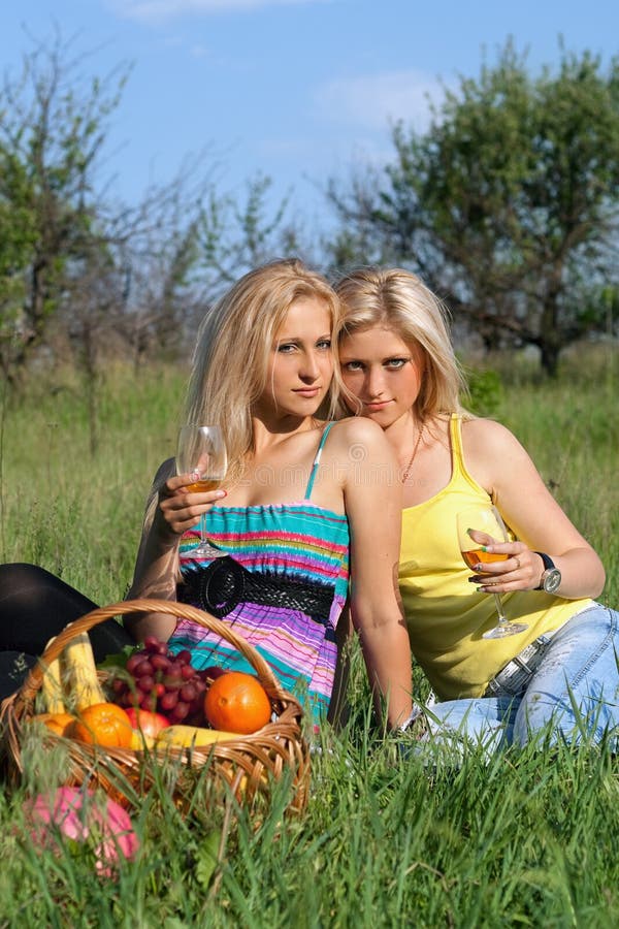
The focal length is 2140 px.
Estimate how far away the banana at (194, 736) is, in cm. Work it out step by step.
Edge pixels: (157, 737), (240, 736)
True size: about 17.9 cm
Apparent size = sqrt((240 - 157)^2 + (737 - 736)^2) = 83 px
Distance = focal length * true size / apparent size = 2140 * 17.9 / 83 = 461.5 cm
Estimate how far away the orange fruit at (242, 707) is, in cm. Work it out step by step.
Edge pixels: (203, 704), (270, 704)
True size: about 14.9 cm
Apparent size = 270 - 203 = 67 px
Distance = focal length * true size / apparent size = 2140 * 14.9 / 67 = 475.9 cm
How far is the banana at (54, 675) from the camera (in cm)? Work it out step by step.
Edge pixels: (54, 636), (54, 714)
True size: about 16.7 cm
Apparent size = 714 - 636 = 78 px
Distance = focal length * true size / apparent size = 2140 * 16.7 / 78 = 458.2 cm
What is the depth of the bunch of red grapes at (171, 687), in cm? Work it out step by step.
Edge pixels: (107, 683), (204, 718)
True size: about 23.5 cm
Apparent size = sqrt((204 - 107)^2 + (718 - 683)^2) = 103 px
Distance = focal length * true size / apparent size = 2140 * 23.5 / 103 = 488.3 cm
